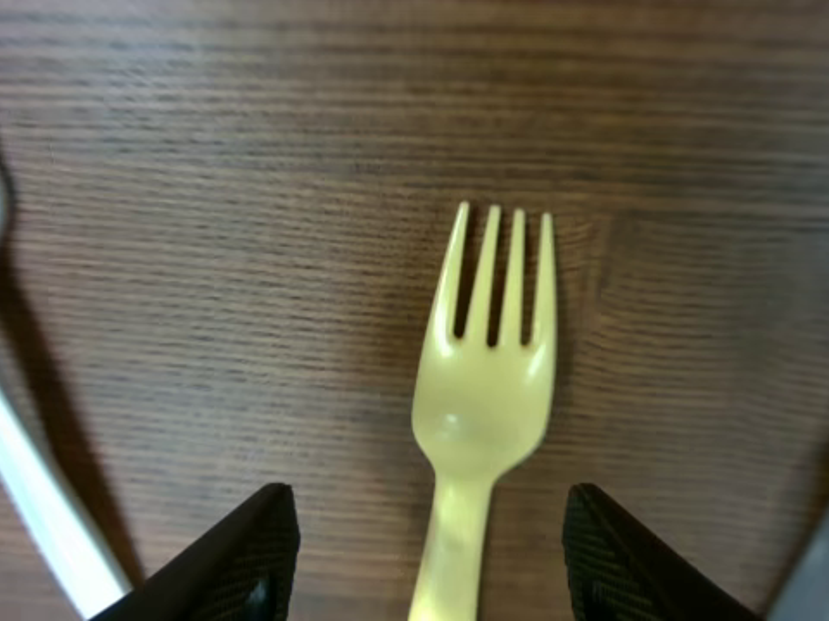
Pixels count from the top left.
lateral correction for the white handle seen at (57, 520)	left
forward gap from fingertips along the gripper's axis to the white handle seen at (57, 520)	20 millimetres
